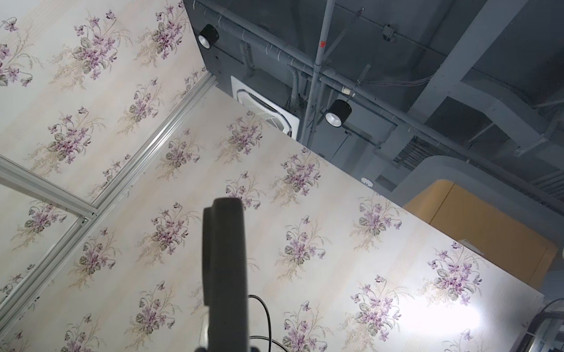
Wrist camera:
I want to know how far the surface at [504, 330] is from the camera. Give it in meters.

0.80 meters

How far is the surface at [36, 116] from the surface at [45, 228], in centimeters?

31 centimeters

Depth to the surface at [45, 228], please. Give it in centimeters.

72 centimeters

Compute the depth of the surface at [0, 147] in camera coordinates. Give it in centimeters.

53 centimeters

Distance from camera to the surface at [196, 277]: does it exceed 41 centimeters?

yes

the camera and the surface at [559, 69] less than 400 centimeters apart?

yes

